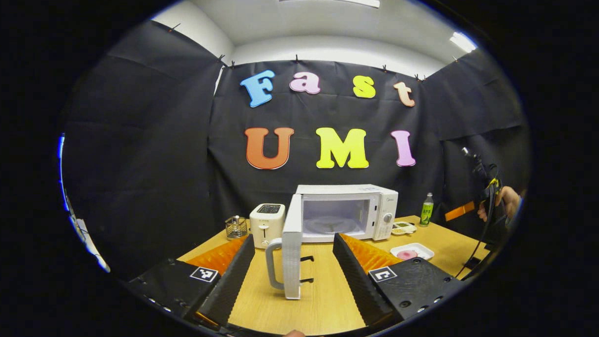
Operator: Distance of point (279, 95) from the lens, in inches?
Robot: 37.2 inches
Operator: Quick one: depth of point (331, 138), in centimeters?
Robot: 95.4 centimeters
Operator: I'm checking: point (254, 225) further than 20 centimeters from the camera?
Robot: yes
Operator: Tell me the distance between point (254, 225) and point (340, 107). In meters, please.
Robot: 0.938 meters
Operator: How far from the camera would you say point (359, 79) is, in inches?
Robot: 37.8 inches
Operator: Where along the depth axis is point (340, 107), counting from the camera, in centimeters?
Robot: 96.1 centimeters
